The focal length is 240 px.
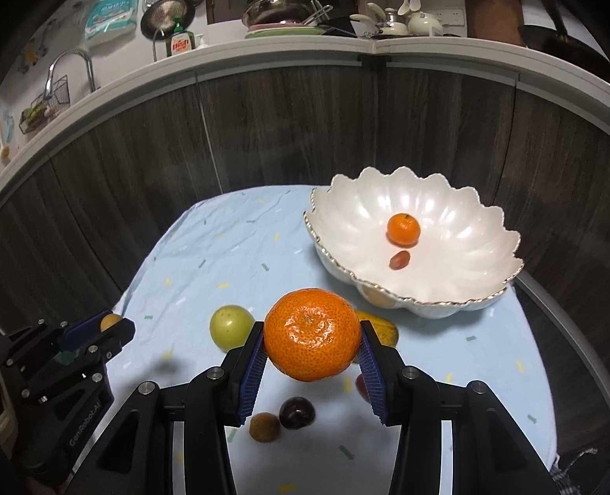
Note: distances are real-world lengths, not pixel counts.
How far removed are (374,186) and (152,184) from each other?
18.68 inches

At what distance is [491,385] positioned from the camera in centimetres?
15.1

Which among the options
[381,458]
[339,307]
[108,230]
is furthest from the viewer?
[108,230]

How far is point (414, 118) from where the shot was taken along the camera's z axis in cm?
46.4

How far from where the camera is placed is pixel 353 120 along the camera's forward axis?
1.865 feet

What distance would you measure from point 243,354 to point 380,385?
0.168 feet

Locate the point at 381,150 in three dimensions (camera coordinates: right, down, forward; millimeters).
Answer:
(215, -279, 626)

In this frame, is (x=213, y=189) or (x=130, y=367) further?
(x=213, y=189)

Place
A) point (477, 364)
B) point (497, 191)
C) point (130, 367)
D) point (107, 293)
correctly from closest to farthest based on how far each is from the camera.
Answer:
point (477, 364) < point (130, 367) < point (497, 191) < point (107, 293)

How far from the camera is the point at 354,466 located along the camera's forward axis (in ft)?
0.416

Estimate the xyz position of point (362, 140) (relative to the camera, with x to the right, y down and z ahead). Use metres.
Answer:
(0.159, -0.301, 0.615)

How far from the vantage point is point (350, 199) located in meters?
0.367

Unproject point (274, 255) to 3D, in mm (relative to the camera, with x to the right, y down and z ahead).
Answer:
(-42, 11, 332)

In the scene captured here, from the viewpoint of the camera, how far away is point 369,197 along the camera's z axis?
0.378m

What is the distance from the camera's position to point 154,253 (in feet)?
1.150

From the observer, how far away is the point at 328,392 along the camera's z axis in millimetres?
184

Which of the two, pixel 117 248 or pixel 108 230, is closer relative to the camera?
pixel 108 230

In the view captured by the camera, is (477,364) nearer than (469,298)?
Yes

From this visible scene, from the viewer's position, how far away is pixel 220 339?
20.5cm

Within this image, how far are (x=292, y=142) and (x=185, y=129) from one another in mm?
256

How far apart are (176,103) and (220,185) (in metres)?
0.230

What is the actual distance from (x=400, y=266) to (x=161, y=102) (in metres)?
0.538

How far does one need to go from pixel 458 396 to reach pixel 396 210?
13.77 inches
